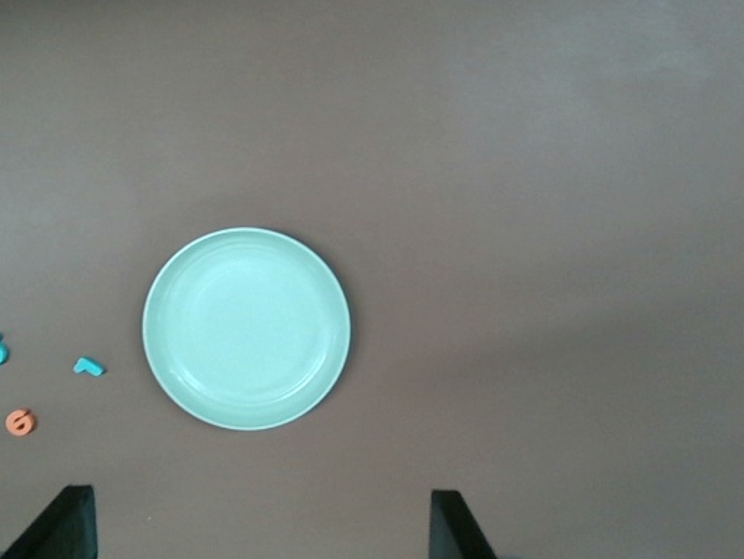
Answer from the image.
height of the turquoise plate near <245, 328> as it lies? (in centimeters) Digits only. 1.9
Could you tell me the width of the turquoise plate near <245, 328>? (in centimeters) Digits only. 20.0
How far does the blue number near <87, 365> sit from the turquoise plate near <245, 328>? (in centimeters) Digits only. 16.4
